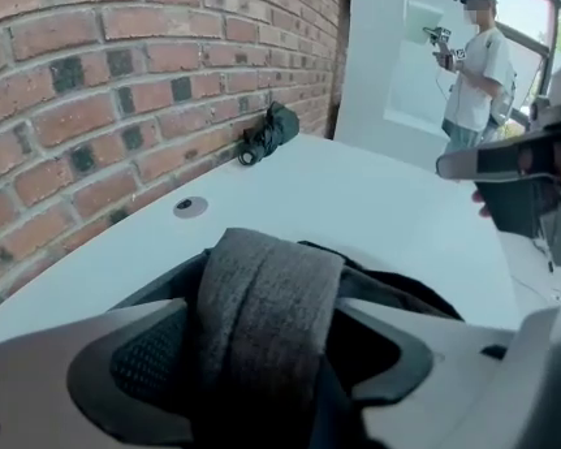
**How far does pixel (x=294, y=146) lie from the point of view of this shot? Tell me briefly.**
Roughly 52 cm from the viewpoint.

**i need the depth for pixel (x=206, y=204)
Tell me briefly.**
Somewhere near 31 cm.

**whether pixel (x=385, y=152) is farther from the viewer than pixel (x=81, y=272)
(Y/N)**
Y

